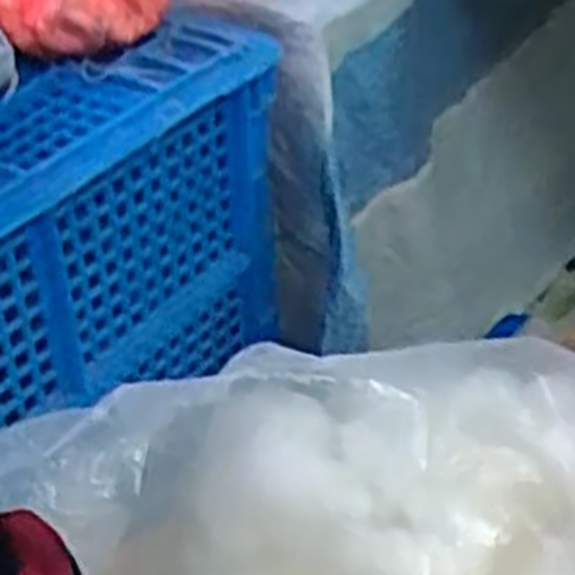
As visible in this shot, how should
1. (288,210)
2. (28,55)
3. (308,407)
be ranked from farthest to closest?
(288,210) → (28,55) → (308,407)

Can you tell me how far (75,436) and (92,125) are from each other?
7.81 inches

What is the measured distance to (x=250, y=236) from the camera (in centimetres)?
86.1

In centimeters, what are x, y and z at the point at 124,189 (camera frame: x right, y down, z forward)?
(-9.7, -5.8, 72.8)

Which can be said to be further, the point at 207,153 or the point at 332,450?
the point at 207,153

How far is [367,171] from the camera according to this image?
0.915m

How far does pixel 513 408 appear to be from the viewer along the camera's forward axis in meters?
0.792

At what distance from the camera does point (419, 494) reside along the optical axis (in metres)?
0.708

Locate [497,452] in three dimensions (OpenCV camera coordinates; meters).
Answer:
(0.126, 0.100, 0.748)

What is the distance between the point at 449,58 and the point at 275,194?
202 millimetres

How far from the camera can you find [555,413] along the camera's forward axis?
79.4 centimetres

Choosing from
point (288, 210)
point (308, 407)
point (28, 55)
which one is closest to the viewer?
point (308, 407)

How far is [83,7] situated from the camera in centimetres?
74.7

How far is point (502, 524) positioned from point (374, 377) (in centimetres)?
12.1

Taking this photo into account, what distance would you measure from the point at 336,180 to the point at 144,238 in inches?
6.23

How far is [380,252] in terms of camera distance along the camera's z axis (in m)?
0.958

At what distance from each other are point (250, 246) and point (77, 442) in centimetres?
27.4

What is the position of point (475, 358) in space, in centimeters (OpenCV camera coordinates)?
(11.7, 4.5, 77.5)

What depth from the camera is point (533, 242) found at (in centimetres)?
136.5

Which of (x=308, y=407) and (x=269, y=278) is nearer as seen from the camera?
(x=308, y=407)

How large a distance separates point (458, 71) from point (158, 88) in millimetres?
320

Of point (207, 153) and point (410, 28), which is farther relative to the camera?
point (410, 28)

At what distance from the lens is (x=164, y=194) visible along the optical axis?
767mm
